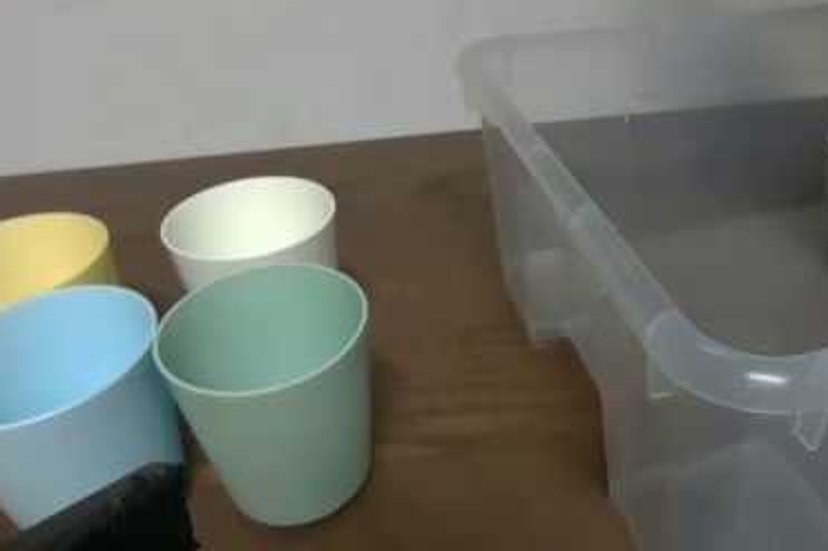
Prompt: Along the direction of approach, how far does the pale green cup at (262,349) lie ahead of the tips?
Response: Approximately 7.3 in.

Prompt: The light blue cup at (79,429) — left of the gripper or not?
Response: Yes

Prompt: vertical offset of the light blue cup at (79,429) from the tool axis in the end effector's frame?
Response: 3.5 in down.

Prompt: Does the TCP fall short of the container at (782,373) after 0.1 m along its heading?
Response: No

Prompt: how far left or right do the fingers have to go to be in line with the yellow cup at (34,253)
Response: 9.0 in left.

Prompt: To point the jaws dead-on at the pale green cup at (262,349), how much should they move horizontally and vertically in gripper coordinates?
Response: 4.4 in left; 4.2 in down.

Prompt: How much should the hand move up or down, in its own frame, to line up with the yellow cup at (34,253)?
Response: 3.2 in down.

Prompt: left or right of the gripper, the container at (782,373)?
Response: Right!

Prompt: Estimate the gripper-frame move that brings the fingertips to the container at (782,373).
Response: 2.3 in right; 1.0 in down; 2.5 in forward.

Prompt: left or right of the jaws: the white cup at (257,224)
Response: Left!

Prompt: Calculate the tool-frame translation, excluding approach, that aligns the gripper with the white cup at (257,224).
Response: 5.2 in left; 3.2 in down.

